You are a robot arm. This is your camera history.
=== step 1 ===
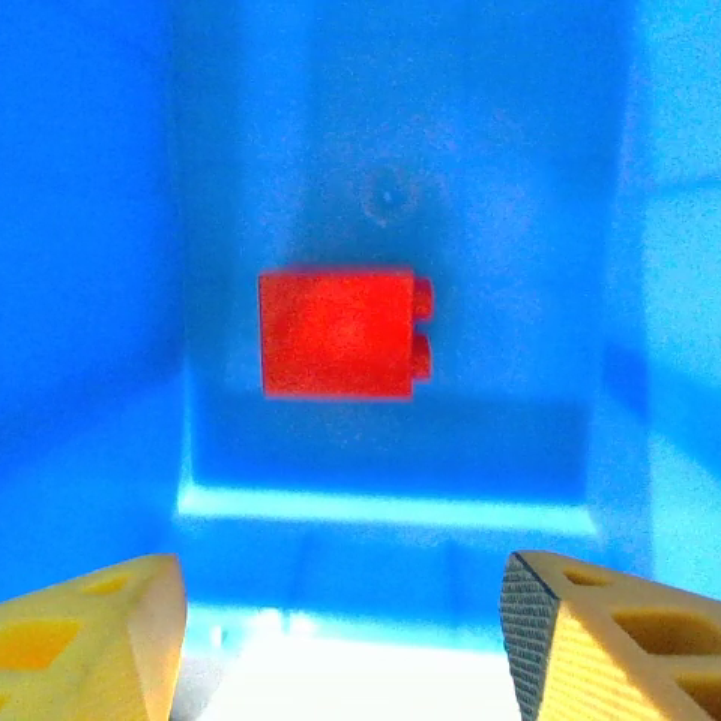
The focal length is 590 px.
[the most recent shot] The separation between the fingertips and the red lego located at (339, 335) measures 67 mm.
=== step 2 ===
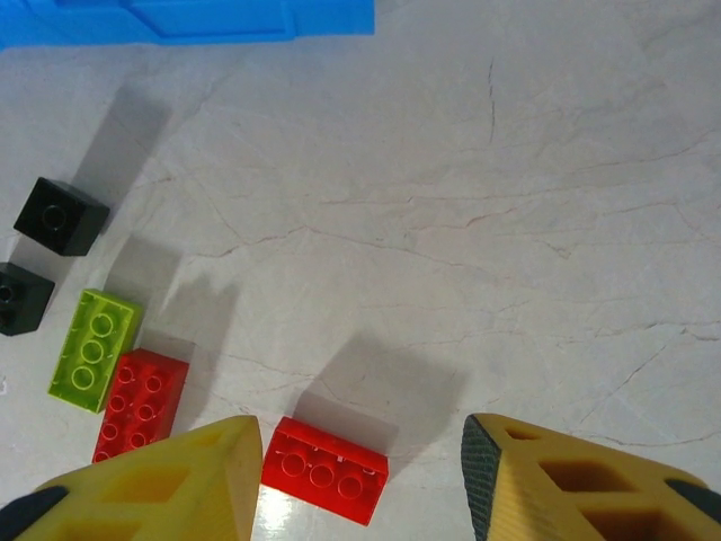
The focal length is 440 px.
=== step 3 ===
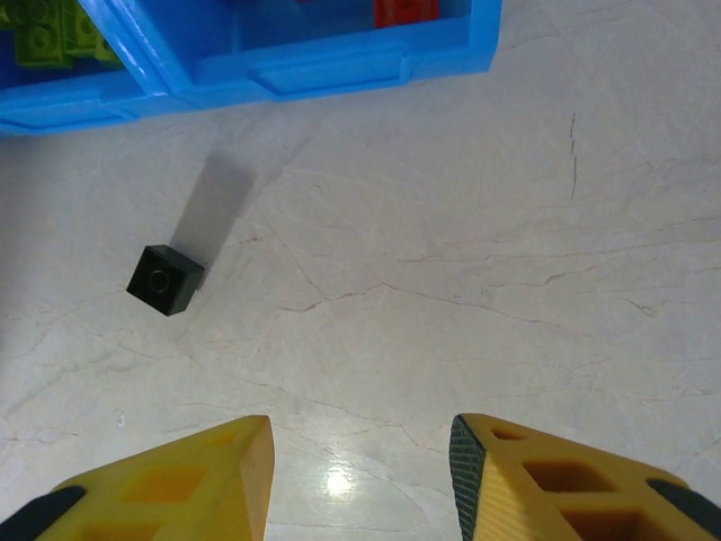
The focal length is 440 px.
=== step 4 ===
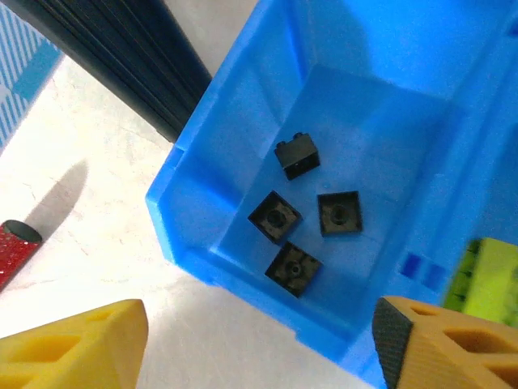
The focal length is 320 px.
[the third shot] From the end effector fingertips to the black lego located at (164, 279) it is 205 mm.
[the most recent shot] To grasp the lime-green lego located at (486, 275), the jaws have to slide right.
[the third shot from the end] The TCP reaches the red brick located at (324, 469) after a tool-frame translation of 18 mm left, 124 mm down and 95 mm forward.
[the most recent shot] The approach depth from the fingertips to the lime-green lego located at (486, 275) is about 80 mm.
